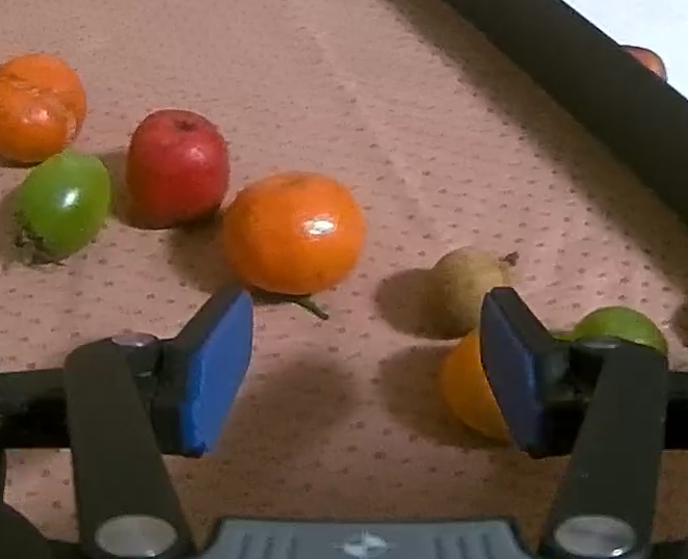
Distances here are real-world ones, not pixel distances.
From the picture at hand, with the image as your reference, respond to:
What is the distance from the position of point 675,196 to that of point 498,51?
0.342 feet

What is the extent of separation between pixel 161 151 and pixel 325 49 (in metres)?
0.11

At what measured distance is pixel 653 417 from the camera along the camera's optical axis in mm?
86

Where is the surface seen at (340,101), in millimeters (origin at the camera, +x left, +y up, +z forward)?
(1, 66, 285)

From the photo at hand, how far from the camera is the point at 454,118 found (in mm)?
281

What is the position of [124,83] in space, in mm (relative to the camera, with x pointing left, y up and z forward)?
(87, 74, 289)

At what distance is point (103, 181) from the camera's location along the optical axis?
0.760ft

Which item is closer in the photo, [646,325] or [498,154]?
[646,325]

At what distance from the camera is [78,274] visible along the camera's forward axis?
9.01 inches

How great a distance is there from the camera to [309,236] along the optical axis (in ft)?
0.68

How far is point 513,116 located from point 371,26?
0.08m

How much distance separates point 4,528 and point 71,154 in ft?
0.60

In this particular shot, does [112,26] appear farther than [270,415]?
Yes

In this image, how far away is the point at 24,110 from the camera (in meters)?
0.24

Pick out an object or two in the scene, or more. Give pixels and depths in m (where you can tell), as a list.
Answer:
- orange fruit (464, 388)
- tangerine (32, 109): 0.242 m
- big orange (292, 232): 0.206 m
- green fruit (63, 203): 0.220 m
- red apple (178, 166): 0.226 m

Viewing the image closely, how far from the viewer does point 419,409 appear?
20.5 cm

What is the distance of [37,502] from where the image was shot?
18.1 centimetres

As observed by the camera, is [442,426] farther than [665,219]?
No
